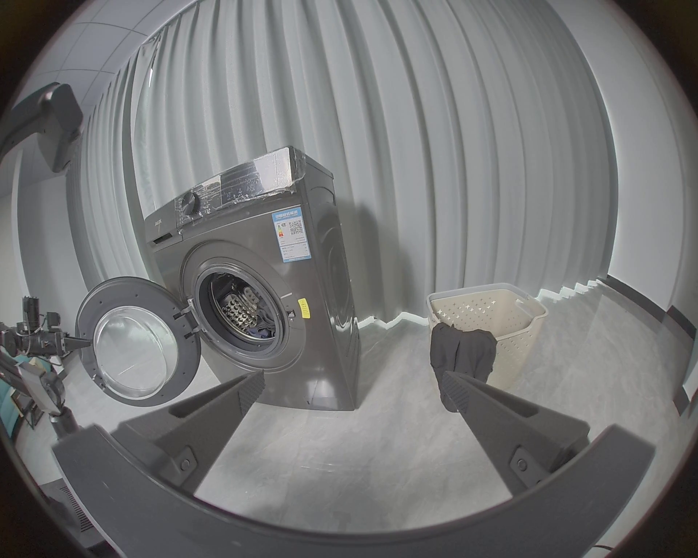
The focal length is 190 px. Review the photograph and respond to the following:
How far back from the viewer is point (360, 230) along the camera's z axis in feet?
3.185

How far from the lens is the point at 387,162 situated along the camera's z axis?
2.709ft

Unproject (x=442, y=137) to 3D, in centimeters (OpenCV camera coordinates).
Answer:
(44.3, -66.8, 70.8)

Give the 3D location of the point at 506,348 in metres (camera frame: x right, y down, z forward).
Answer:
(0.483, 0.218, 0.453)

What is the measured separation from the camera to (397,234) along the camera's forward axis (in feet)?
3.207

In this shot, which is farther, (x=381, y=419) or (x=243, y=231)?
(x=381, y=419)

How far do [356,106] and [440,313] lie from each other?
3.207 ft

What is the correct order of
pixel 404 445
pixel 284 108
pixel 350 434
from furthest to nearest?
pixel 284 108 > pixel 350 434 > pixel 404 445

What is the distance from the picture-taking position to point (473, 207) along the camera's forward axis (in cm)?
85.3

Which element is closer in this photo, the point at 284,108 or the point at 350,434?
the point at 350,434

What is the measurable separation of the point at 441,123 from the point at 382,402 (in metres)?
1.248

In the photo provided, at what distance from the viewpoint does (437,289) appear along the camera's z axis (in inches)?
41.39

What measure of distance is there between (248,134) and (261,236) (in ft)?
2.677

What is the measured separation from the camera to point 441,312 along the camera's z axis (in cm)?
68.1

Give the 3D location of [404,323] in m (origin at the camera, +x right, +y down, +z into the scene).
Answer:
(0.331, 0.275, 1.101)

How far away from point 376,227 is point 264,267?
0.610m

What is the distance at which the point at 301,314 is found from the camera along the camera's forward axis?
0.463m

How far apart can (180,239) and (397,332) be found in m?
1.056

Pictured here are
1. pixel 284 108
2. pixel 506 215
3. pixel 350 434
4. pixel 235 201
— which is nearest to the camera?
pixel 235 201

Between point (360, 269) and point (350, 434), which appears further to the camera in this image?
point (360, 269)

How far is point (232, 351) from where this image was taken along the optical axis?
22.27 inches

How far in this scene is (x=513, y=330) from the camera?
58.4 cm

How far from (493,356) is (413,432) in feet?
1.211
